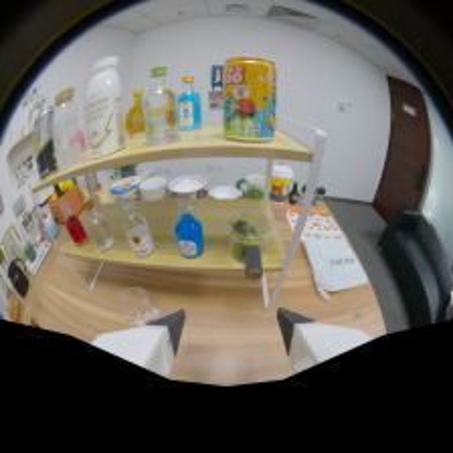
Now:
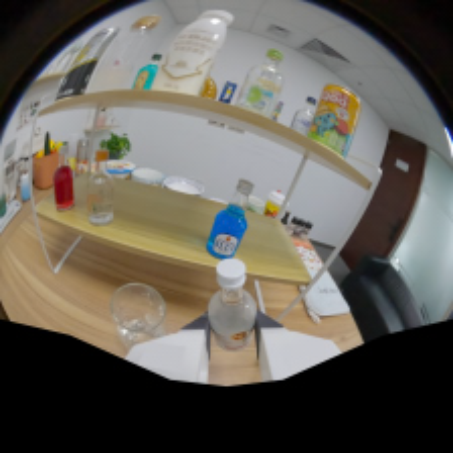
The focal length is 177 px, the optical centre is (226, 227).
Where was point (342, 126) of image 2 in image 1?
[245, 106]
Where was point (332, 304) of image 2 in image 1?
[346, 276]
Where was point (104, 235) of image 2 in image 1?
[109, 257]
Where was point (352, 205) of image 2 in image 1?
[376, 156]
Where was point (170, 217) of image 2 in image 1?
[157, 228]
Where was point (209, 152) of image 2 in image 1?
hidden
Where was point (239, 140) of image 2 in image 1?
hidden
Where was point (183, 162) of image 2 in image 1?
hidden
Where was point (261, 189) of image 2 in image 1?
hidden
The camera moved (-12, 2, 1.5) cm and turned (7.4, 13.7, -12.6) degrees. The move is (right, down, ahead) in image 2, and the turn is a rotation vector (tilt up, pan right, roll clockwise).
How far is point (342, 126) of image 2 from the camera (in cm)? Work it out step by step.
Match in image 1: (245, 106)
Lens distortion: too large to triangulate
Depth by eye ~ 13.4 cm
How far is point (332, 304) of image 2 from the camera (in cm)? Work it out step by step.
Match in image 1: (346, 276)
Lens distortion: too large to triangulate
Depth by eye ~ 40.9 cm
